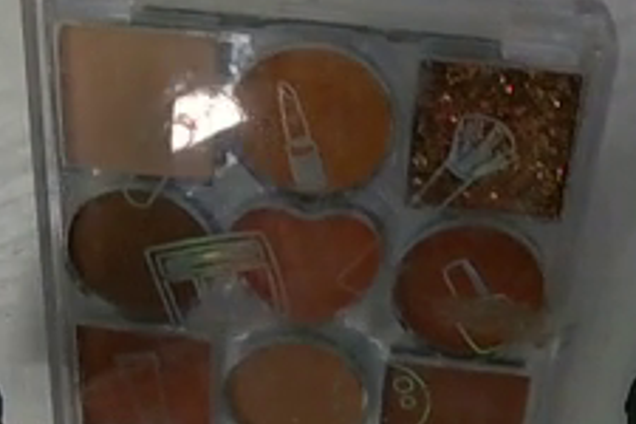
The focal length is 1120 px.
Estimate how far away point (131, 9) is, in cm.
12.8
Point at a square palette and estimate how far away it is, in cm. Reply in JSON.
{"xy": [315, 176], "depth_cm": 13.1}
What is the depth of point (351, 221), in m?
0.133
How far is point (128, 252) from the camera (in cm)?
13.9
